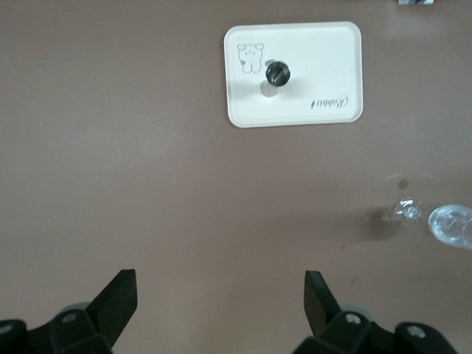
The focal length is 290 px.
Distance from the table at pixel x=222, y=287 to the bottle at pixel x=276, y=71?
Answer:
49.4 cm
What distance is the table from the camera at?
Answer:
68.0 cm
Any idea how wide the tray is?
Answer:
31.1 cm
Which has the larger distance to the camera, the bottle or the tray?
Answer:
The tray
